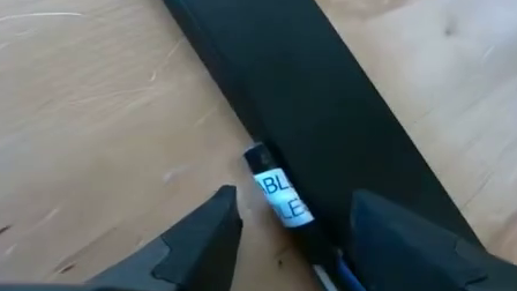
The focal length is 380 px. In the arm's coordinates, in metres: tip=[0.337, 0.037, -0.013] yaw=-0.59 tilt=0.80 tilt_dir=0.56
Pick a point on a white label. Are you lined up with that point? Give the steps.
White label: pixel (282, 195)
Going straight down, the gripper lands at: (292, 207)
Gap right in the image ≈ -0.008 m
Gap up in the image ≈ 0.001 m
Image right, in the arm's axes = (cos(yaw), sin(yaw)) = (cos(-0.59), sin(-0.59)) = (0.831, -0.556)
Image up, in the arm's axes = (-sin(yaw), cos(yaw)) = (0.556, 0.831)
Move = gap right × image right + gap up × image up = -0.008 × (0.831, -0.556) + 0.001 × (0.556, 0.831) = (-0.006, 0.005) m
Target = tip + move = (0.337, 0.037) + (-0.006, 0.005) = (0.331, 0.042) m
Distance to move = √((-0.006)² + 0.005²) = 0.008 m
Lined up (within 0.02 m)? 0.008 < 0.02, so yes
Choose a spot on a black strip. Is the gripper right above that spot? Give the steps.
Black strip: pixel (305, 99)
Going straight down, the gripper lands at: (292, 207)
Gap right in the image ≈ 0.001 m
Gap up in the image ≈ 0.031 m
Image right, in the arm's axes = (cos(yaw), sin(yaw)) = (cos(-0.59), sin(-0.59)) = (0.831, -0.556)
Image up, in the arm's axes = (-sin(yaw), cos(yaw)) = (0.556, 0.831)
Move = gap right × image right + gap up × image up = 0.001 × (0.831, -0.556) + 0.031 × (0.556, 0.831) = (0.018, 0.025) m
Target = tip + move = (0.337, 0.037) + (0.018, 0.025) = (0.355, 0.062) m
Distance to move = √(0.018² + 0.025²) = 0.031 m
Lined up (within 0.02 m)? 0.031 ≥ 0.02, so no
